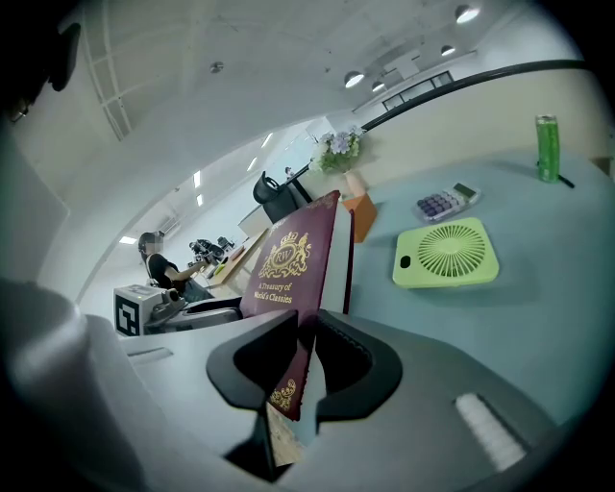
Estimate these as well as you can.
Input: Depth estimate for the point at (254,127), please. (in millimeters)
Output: 2308 millimeters
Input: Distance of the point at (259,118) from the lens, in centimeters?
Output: 232.3 centimeters
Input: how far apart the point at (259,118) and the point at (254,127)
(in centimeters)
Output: 24.9 centimeters
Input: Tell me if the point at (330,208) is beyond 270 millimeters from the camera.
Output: no
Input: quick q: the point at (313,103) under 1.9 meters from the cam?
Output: no
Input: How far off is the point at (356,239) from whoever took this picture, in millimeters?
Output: 389 millimeters
